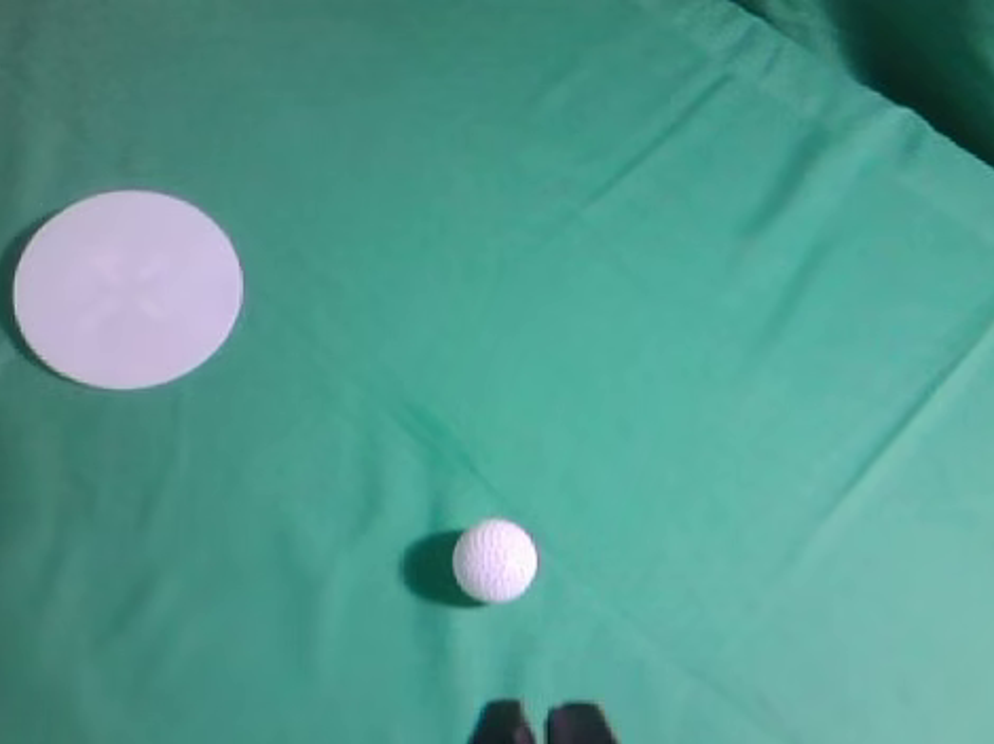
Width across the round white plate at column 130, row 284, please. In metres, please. The round white plate at column 130, row 284: about 0.125 metres.
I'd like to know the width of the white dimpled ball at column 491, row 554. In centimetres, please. Just about 3.9 centimetres.
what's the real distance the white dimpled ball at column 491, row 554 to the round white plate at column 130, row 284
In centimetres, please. Roughly 27.1 centimetres.
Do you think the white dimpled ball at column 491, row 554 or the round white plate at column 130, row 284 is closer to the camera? The nearer one is the white dimpled ball.
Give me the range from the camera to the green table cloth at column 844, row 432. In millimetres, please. Approximately 556 millimetres.
